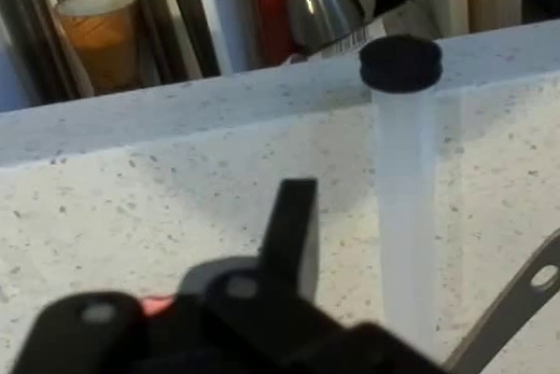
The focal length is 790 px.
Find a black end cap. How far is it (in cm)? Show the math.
Pixel: (402, 58)
Opposite edges: (361, 64), (442, 64)
Span in pixels = 442 − 361 = 81 px
True span ≈ 2.7 cm
Depth = focal length × true span ÷ span in pixels = 790 × 2.7 ÷ 81 = 26.3 cm
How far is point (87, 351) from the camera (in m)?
0.098
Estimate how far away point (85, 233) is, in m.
0.295
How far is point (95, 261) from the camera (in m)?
0.304
